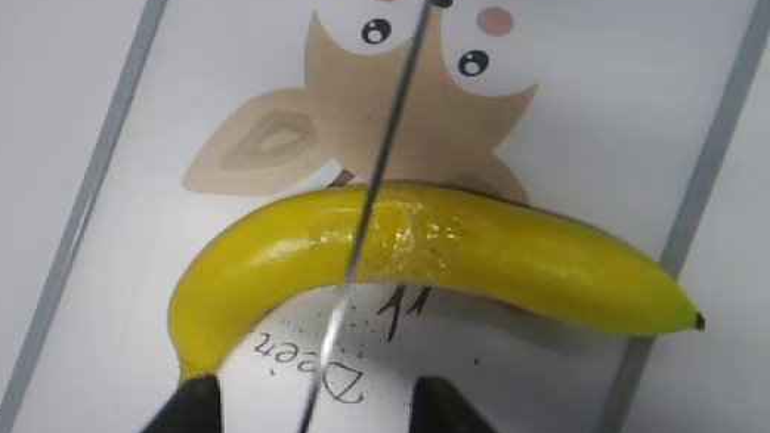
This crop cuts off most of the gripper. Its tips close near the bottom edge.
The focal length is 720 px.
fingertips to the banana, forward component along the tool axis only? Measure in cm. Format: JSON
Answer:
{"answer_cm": 12.8}
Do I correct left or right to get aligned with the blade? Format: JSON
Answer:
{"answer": "right"}
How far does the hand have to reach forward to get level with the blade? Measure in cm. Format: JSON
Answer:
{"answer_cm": 16.0}
